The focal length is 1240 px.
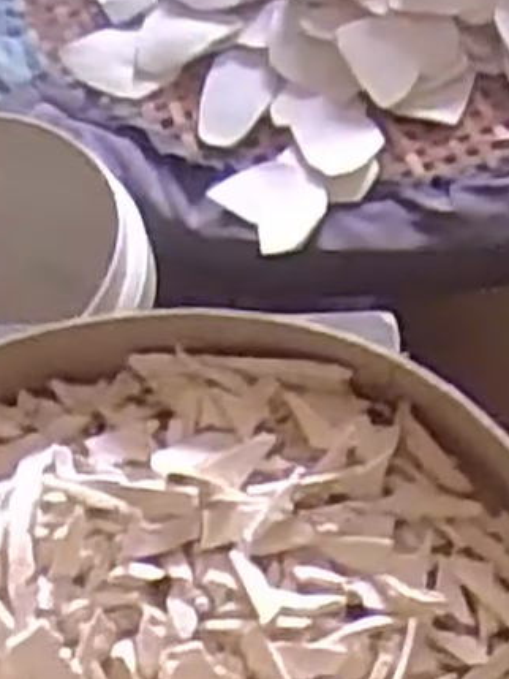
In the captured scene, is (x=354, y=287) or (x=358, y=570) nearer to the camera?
(x=358, y=570)

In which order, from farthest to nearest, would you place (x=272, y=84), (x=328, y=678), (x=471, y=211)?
(x=272, y=84) → (x=471, y=211) → (x=328, y=678)

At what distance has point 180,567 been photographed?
420 mm

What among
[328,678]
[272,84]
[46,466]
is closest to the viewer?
[328,678]

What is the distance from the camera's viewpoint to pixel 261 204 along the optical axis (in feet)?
2.953

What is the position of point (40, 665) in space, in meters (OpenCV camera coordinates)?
(-0.067, 0.102, 0.393)

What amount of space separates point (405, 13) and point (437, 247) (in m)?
0.194

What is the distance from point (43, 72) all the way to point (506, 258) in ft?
1.376

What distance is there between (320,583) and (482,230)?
473 millimetres

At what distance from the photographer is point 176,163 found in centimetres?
93.4

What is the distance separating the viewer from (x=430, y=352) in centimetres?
92.1

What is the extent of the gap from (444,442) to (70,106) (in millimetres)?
639

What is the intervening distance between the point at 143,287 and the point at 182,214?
0.320 ft

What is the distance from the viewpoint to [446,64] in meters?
0.921

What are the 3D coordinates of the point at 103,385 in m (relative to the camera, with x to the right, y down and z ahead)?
(-0.059, 0.018, 0.497)

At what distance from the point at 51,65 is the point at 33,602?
703mm

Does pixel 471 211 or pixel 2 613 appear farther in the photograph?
pixel 471 211

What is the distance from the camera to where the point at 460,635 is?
404mm

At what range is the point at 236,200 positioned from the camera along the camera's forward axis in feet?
2.953

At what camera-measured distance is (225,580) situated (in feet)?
1.358

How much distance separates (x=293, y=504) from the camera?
427 mm

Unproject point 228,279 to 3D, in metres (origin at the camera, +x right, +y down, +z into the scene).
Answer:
(-0.018, -0.041, 0.874)

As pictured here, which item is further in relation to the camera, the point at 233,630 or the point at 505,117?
the point at 505,117
